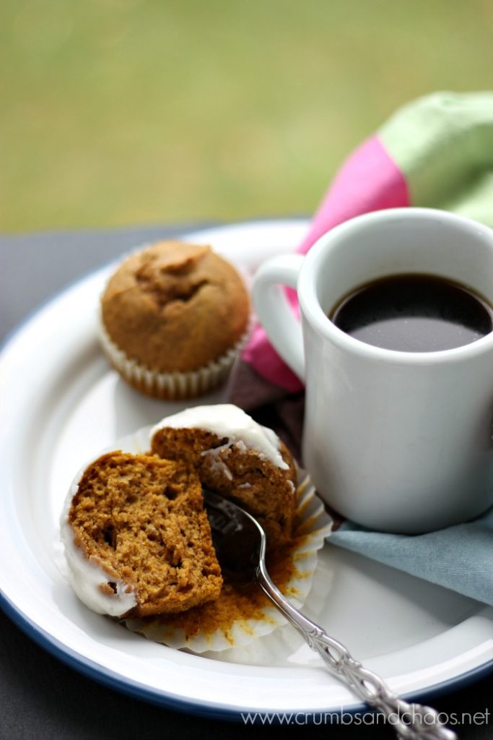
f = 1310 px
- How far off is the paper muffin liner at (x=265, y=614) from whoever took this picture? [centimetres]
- I'd say 50.1 centimetres.
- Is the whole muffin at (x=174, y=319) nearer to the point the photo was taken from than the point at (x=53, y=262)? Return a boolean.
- True
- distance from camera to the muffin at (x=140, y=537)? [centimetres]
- Around 49.9 centimetres.
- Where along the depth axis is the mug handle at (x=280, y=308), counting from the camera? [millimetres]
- 554 millimetres, roughly.
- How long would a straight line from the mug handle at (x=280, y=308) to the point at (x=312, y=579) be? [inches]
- Straight line: 4.5 inches.
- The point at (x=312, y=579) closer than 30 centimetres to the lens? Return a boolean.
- False
